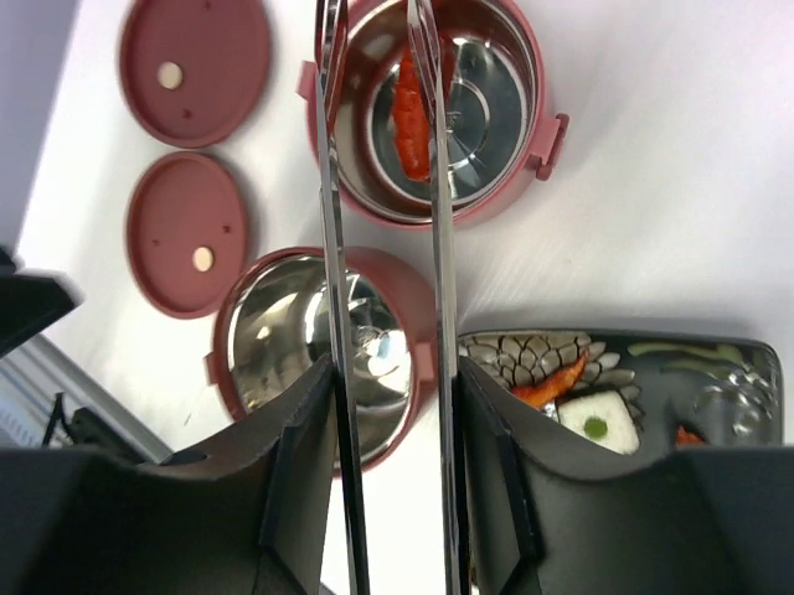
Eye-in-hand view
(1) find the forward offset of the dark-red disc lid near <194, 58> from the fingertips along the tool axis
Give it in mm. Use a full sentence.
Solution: In the gripper's forward direction, the gap from the tips to the dark-red disc lid near <194, 58> measures 330 mm.
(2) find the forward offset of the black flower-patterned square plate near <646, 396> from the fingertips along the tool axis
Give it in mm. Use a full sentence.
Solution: In the gripper's forward direction, the gap from the tips to the black flower-patterned square plate near <646, 396> measures 67 mm.
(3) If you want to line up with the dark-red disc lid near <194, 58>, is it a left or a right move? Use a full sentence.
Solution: The side of the gripper that the dark-red disc lid near <194, 58> is on is the left.
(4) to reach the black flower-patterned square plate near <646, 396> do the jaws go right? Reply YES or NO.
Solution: YES
